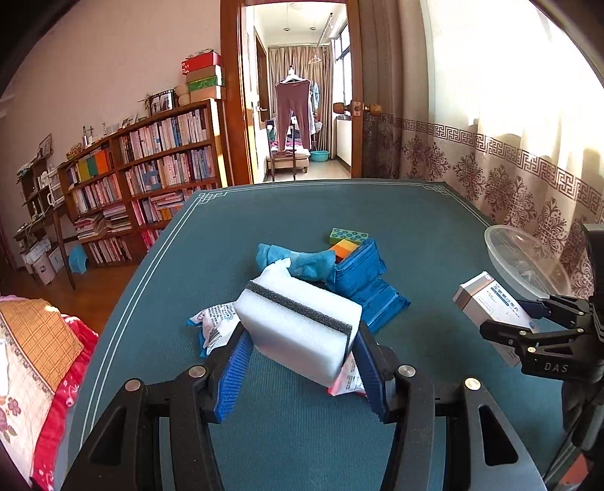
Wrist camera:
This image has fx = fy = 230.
The point at (253, 344) appears at a camera distance of 0.114 metres.
From the look of it, the point at (290, 446) is 0.153 metres from the camera.
From the viewpoint of this photo, the point at (282, 97) is 2.173 metres away.
In camera coordinates, the point at (213, 302) has a depth of 0.285 metres.
The point at (319, 342) lies at a distance from the point at (282, 97) of about 2.884 metres.
The segment joining the point at (389, 357) and the point at (253, 344) has a length of 0.068 metres.
